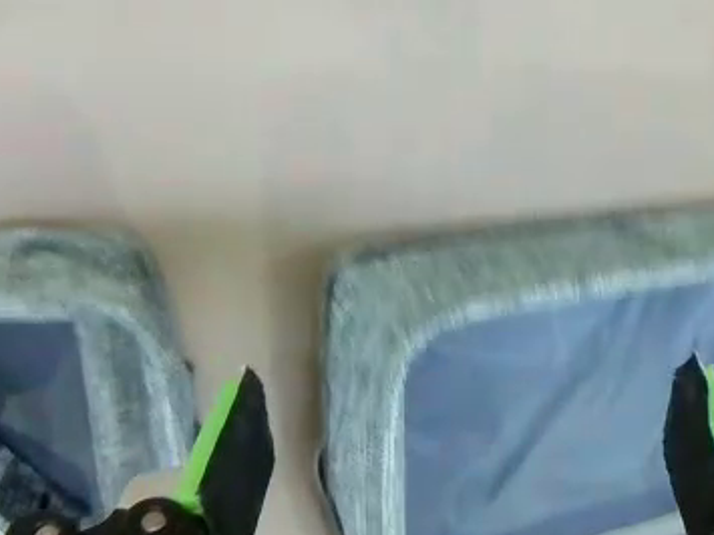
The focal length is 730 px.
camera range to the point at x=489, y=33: 12.2 inches
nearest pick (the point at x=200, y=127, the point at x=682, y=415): the point at x=682, y=415
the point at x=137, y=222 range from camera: 11.5 inches
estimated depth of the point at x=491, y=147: 12.8 inches
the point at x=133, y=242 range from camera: 11.5 inches
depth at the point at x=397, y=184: 12.5 inches
